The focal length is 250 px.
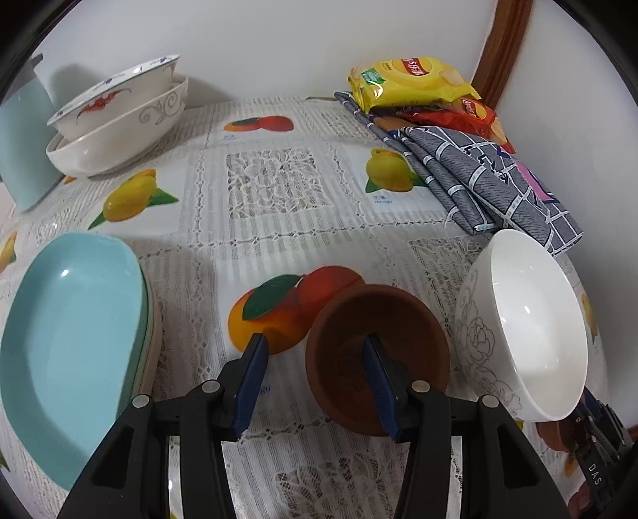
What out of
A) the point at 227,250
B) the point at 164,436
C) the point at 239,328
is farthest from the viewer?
the point at 227,250

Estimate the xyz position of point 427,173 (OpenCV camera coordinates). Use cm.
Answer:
(11.4, -10.6, 21.4)

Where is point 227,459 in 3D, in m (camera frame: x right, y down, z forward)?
(-0.043, 0.090, 0.092)

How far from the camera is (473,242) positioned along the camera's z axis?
18.4 centimetres

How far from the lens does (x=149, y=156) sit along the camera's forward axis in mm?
200

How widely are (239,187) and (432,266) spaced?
0.529 ft

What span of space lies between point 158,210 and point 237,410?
0.165 metres

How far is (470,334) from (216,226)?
0.558ft

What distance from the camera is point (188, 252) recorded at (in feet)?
0.481

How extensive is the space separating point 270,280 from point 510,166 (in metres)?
0.334

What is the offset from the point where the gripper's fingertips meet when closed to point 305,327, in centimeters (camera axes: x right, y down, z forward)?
(-0.5, -0.8, 0.2)

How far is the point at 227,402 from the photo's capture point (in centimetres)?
7.0

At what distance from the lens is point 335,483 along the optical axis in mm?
92

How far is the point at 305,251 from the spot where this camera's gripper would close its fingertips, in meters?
0.059

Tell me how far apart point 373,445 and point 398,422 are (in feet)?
0.193

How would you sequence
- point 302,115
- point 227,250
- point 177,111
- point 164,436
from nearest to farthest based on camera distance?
point 164,436, point 227,250, point 177,111, point 302,115

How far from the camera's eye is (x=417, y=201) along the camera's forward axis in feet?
0.679

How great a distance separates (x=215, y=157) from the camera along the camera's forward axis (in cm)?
20.0

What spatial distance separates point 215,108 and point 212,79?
0.063 meters

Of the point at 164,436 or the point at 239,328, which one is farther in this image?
the point at 239,328

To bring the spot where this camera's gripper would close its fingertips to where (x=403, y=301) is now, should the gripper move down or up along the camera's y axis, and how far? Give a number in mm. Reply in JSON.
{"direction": "up", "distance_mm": 23}

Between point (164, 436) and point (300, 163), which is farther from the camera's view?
point (300, 163)

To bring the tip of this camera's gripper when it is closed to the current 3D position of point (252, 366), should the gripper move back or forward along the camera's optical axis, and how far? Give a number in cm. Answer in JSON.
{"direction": "back", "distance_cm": 4.0}

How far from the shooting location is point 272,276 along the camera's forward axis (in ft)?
0.479

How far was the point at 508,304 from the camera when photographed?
140 mm

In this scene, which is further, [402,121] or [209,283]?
[402,121]

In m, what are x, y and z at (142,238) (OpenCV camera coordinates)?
(-0.125, -0.029, 0.146)
